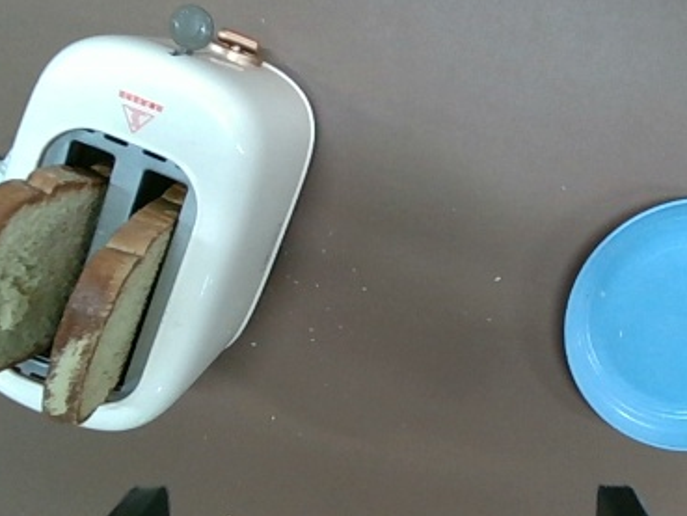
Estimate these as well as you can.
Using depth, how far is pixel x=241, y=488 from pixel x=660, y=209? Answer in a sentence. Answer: A string stretched from pixel x=241, y=488 to pixel x=660, y=209 would measure 403 millimeters.
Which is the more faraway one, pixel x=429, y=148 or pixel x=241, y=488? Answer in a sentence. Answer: Checking pixel x=429, y=148 against pixel x=241, y=488, the farther from the camera turns out to be pixel x=241, y=488.
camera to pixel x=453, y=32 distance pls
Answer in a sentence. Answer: The range from the camera to pixel x=453, y=32 is 507 millimeters.
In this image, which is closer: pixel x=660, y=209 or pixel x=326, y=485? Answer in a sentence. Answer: Weighing pixel x=660, y=209 against pixel x=326, y=485 for camera distance, the nearer is pixel x=660, y=209.
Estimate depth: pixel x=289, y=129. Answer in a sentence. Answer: In camera coordinates, pixel x=289, y=129 has a depth of 460 millimeters.
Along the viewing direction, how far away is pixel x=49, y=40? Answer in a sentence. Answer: Seen from the camera, pixel x=49, y=40 lies at a depth of 550 millimeters.
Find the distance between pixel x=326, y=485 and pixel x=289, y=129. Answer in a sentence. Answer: Taking depth into account, pixel x=326, y=485 and pixel x=289, y=129 are 306 millimeters apart.
